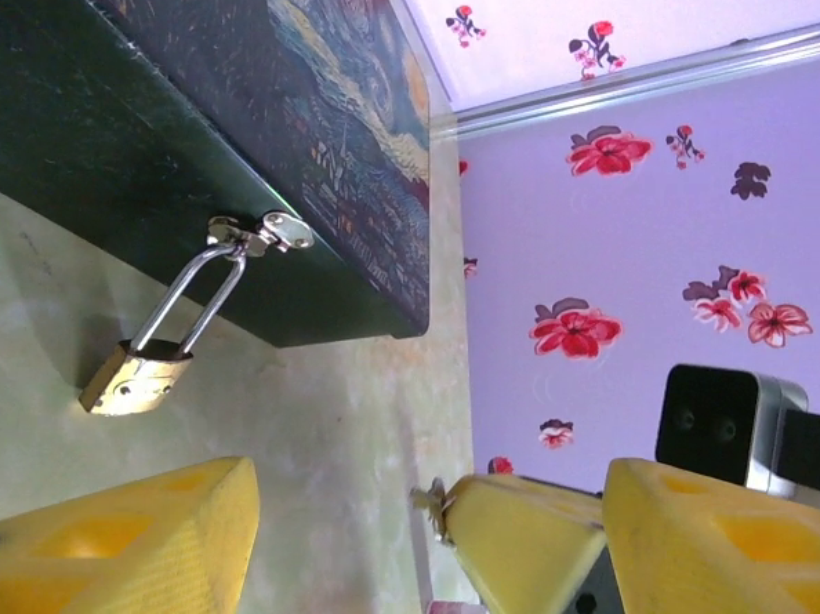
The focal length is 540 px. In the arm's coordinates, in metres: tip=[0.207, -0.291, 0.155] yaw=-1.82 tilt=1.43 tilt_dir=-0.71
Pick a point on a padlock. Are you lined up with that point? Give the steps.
Padlock: pixel (145, 364)
Where the gripper would land if it went straight down: left of the image
Error right in the image: about 0.039 m
Error up in the image: about 0.048 m
Image right, in the arm's axes = (cos(yaw), sin(yaw)) = (cos(-1.82), sin(-1.82)) = (-0.247, -0.969)
Image up, in the arm's axes = (-sin(yaw), cos(yaw)) = (0.969, -0.247)
Move = error right * image right + error up * image up = 0.039 * (-0.247, -0.969) + 0.048 * (0.969, -0.247) = (0.037, -0.050) m
Goal = tip + move = (0.207, -0.291) + (0.037, -0.050) = (0.244, -0.341) m
Length of the move = sqrt(0.037^2 + (-0.050)^2) = 0.062 m
Lined up (within 0.02 m)? 0.062 >= 0.02, so no
